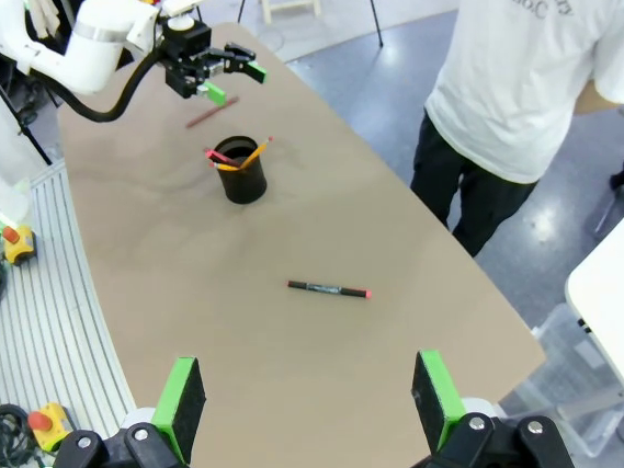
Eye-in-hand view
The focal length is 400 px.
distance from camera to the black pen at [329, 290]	63 cm
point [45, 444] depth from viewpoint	57 cm
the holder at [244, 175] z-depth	67 cm
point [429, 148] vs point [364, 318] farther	point [429, 148]
